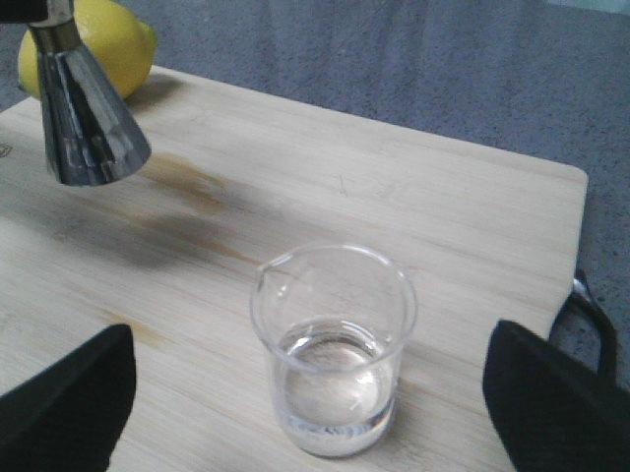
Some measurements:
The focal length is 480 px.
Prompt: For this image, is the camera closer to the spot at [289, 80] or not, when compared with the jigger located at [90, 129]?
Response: No

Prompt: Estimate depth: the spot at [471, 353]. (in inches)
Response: 8 in

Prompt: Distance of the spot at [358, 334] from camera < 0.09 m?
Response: No

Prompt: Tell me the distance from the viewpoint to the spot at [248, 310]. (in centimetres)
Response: 22 cm

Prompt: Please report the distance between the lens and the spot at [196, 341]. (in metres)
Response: 0.21 m

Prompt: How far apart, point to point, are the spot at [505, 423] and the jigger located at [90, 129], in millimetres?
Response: 172 mm

